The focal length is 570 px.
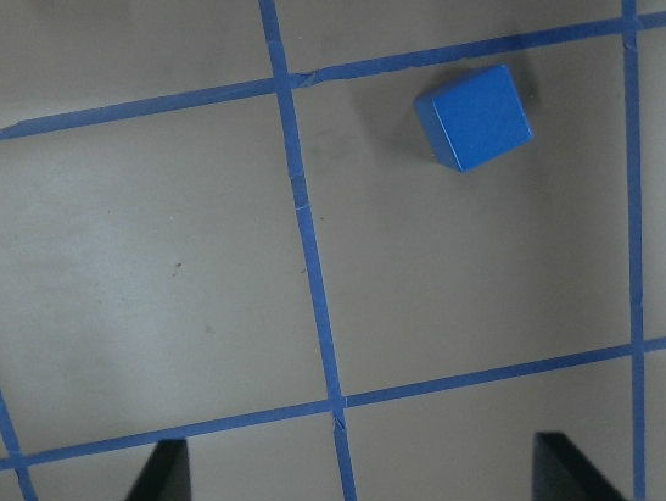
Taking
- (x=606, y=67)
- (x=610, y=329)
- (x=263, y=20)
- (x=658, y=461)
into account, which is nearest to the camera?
(x=263, y=20)

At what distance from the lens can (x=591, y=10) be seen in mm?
379

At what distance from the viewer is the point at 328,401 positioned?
43.4 centimetres

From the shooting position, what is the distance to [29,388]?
0.41 metres

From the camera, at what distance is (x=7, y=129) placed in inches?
14.30

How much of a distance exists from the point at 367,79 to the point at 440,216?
10.8 cm

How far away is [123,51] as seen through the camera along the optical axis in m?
0.36

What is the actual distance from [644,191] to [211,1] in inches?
12.96

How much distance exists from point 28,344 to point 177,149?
0.18m

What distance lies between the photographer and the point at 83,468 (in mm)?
429

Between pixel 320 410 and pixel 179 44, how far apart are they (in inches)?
11.03

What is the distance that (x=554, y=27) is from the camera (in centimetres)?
38.0

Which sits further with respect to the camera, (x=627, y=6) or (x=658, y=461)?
(x=658, y=461)

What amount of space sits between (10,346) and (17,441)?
0.253ft

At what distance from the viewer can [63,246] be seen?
0.39m

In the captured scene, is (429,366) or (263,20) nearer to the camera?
(263,20)

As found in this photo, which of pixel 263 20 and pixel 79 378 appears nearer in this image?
pixel 263 20

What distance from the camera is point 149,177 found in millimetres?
380

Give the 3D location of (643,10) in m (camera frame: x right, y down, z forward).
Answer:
(0.208, -0.161, 0.382)

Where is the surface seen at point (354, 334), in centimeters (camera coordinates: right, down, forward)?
(1.6, 6.2, 42.3)

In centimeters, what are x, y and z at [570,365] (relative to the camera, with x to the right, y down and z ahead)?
(18.4, 8.9, 44.5)

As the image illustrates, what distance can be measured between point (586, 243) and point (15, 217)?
0.40 meters

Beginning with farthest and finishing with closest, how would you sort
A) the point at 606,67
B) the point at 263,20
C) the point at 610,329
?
the point at 610,329 > the point at 606,67 > the point at 263,20
